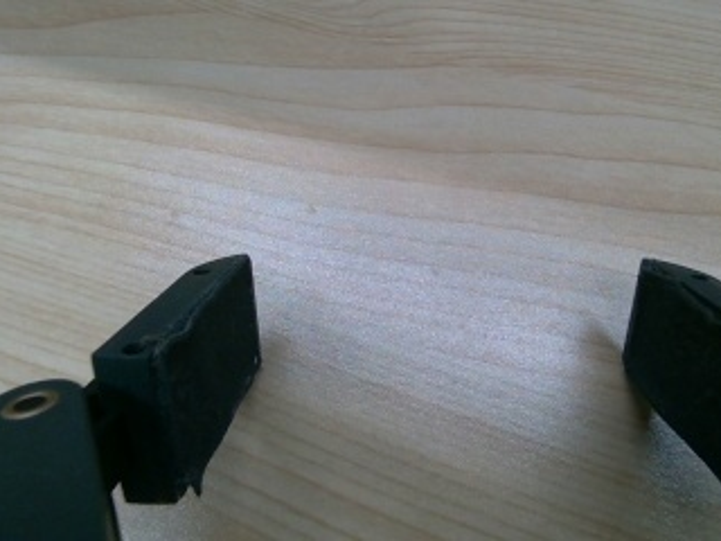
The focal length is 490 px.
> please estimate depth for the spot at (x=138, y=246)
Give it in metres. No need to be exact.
0.12
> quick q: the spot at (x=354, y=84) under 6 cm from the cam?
no
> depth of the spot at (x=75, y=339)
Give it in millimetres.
110
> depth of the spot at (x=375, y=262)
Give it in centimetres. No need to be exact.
11
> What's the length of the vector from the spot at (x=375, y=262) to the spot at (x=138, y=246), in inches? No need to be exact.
2
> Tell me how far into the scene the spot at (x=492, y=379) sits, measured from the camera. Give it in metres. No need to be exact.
0.10
